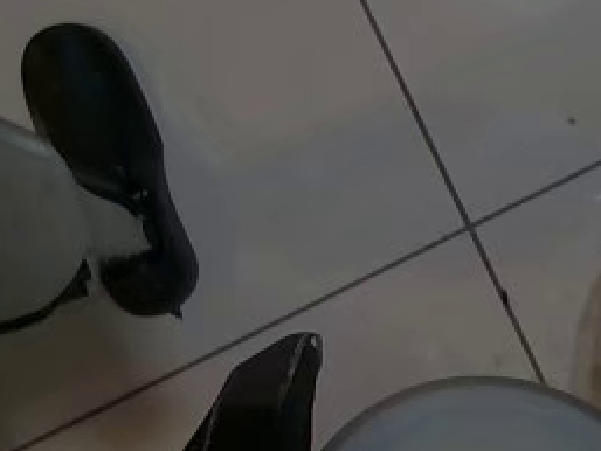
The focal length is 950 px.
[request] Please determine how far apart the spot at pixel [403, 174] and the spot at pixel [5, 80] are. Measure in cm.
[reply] 24.6 centimeters
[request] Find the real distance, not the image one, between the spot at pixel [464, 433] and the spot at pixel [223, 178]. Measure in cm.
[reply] 51.5 centimeters
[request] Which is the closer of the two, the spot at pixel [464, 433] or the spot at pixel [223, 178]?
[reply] the spot at pixel [464, 433]
